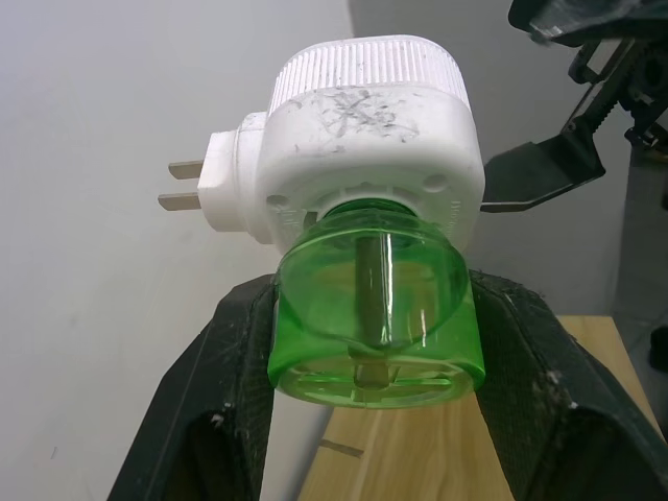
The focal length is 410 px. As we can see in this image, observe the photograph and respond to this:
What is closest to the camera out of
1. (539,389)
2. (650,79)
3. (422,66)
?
(539,389)

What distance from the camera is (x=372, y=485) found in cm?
38.2

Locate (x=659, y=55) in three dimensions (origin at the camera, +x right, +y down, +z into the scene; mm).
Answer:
(116, -69, 144)

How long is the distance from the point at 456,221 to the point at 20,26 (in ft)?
0.733

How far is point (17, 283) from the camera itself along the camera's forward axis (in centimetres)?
18.0

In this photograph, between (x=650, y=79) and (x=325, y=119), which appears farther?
(x=650, y=79)

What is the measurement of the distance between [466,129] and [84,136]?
209mm

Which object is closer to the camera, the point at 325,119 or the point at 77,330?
the point at 325,119

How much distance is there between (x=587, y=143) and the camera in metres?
0.177

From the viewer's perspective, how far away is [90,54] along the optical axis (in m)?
0.223

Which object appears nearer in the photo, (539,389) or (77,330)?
(539,389)

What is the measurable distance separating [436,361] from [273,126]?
2.21 inches

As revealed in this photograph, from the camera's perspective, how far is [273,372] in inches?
2.81

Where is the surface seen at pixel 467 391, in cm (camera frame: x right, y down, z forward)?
(2.6, 2.7, 7.8)

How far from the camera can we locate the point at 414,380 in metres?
0.075

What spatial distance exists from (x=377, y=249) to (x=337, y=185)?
0.059ft

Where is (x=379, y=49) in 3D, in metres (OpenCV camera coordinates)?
(0.010, -0.044, 0.090)

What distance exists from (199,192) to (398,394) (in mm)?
65

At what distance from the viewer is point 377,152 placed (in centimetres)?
7.8

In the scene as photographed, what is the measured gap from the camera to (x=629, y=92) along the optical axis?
0.527ft

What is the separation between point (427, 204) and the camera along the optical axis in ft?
0.290

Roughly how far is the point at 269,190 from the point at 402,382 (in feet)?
0.151

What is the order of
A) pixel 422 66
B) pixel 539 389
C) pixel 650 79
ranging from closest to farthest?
1. pixel 539 389
2. pixel 422 66
3. pixel 650 79
